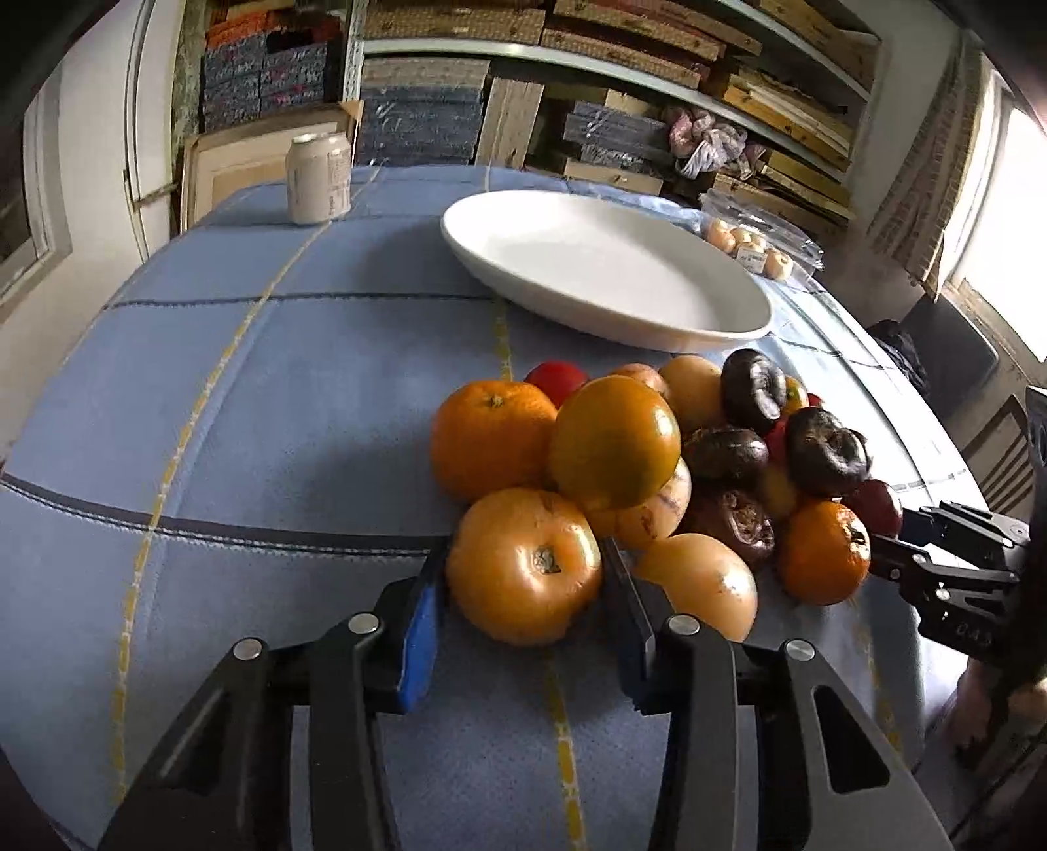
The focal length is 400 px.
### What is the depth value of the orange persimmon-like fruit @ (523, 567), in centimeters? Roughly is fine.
around 10 centimeters

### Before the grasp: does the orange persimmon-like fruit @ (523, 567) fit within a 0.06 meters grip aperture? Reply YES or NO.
YES

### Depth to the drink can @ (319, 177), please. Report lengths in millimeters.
around 269 millimeters

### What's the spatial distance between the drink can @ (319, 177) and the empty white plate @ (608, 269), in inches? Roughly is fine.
around 11 inches

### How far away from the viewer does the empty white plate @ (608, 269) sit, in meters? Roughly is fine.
around 0.30 meters

